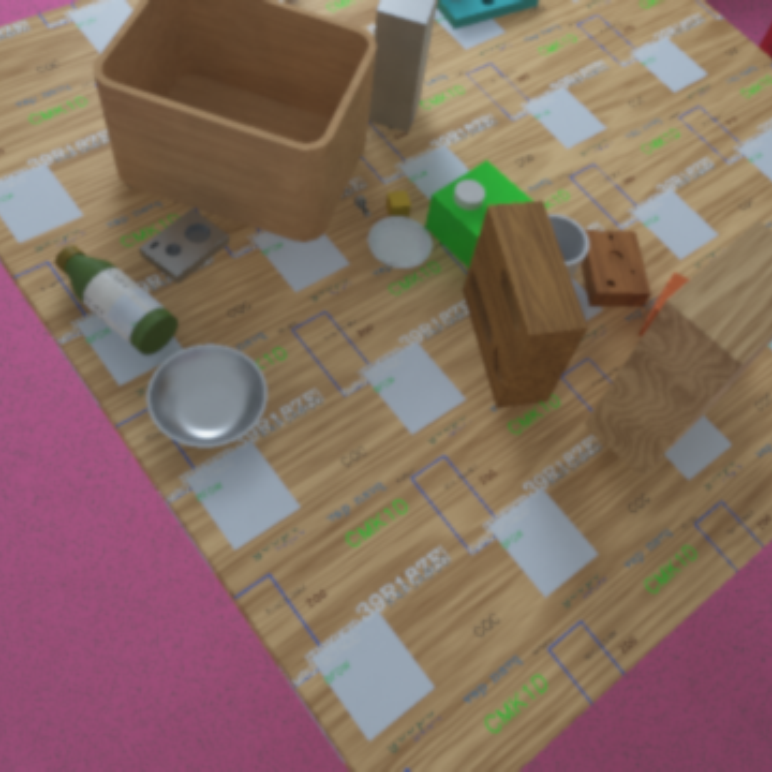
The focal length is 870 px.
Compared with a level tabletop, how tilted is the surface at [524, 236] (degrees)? 0°
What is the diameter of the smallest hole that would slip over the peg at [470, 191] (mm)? 35 mm
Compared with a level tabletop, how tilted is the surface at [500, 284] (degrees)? 90°
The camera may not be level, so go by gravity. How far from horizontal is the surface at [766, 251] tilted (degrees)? 0°
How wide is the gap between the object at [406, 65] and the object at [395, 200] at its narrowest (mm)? 120 mm
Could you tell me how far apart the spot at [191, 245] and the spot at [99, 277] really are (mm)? 119 mm
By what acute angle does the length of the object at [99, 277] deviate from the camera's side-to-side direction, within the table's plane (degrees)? 41°
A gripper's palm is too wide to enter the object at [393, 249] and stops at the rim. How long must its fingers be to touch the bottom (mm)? 11 mm
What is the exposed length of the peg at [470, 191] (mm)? 12 mm
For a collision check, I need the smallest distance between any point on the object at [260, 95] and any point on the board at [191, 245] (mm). 12 mm
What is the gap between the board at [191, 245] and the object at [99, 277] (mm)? 41 mm
